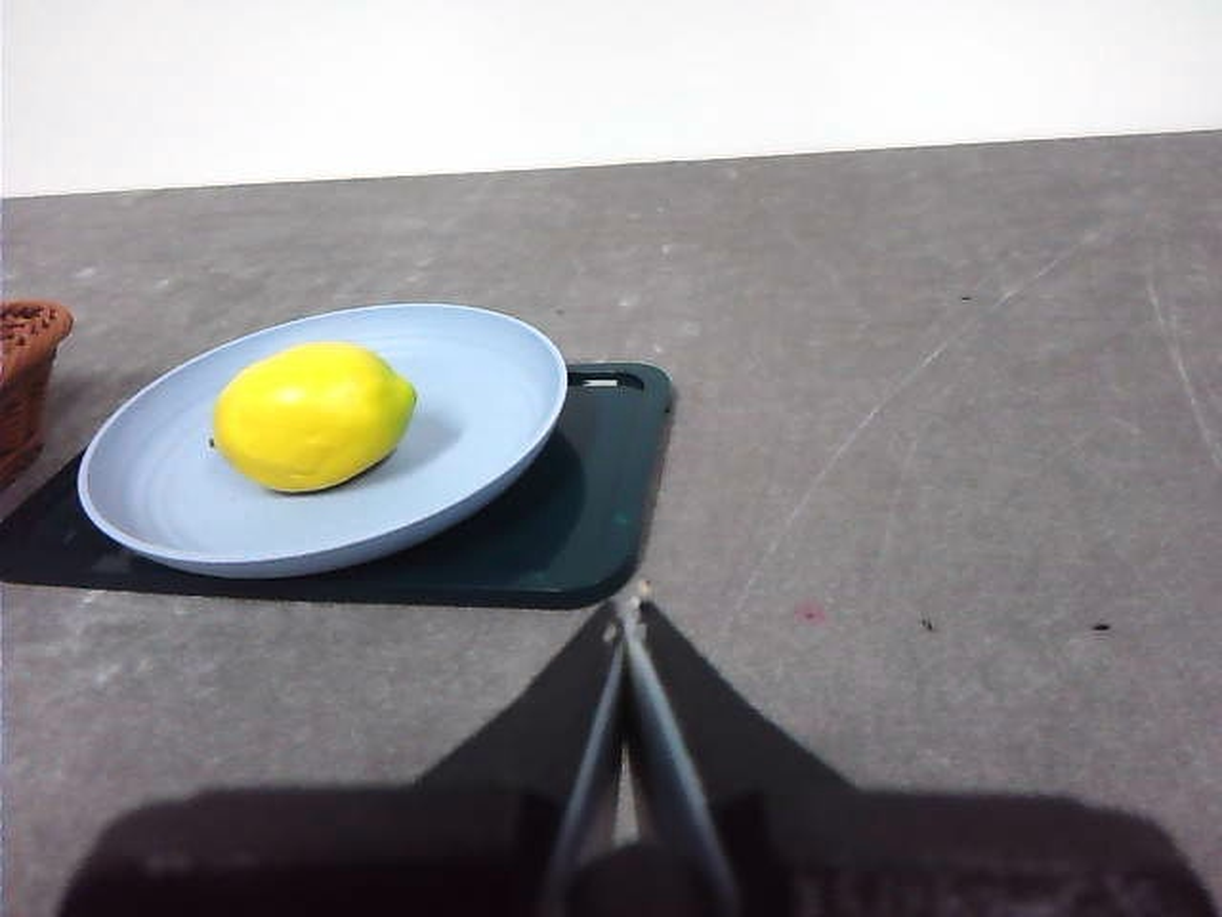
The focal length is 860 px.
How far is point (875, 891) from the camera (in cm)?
5.3
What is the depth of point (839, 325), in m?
0.46
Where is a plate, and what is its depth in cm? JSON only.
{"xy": [485, 373], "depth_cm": 40.9}
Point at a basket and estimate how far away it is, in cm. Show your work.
Position in the image: (35, 325)
Opposite edges: (36, 300), (36, 457)
Span in the image = 457 - 300 = 157 px
Actual span ≈ 7.4 cm
Distance = focal length · actual span / span in the image = 860 · 7.4 / 157 = 40.5 cm
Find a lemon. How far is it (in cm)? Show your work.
Position in the image: (312, 415)
Opposite edges: (250, 476), (373, 353)
Span in the image = √((373 - 250)² + (476 - 353)²) = 174 px
Actual span ≈ 6.8 cm
Distance = focal length · actual span / span in the image = 860 · 6.8 / 174 = 33.6 cm
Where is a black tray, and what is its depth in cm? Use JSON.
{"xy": [554, 543], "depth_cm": 32.1}
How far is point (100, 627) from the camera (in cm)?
31.3
